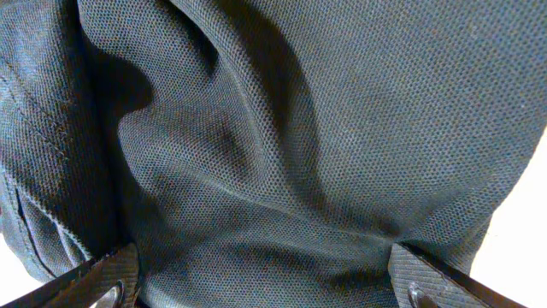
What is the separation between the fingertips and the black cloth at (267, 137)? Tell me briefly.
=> Close to 4.2 cm.
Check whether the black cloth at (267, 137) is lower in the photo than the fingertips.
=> No.
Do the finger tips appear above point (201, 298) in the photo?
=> Yes.
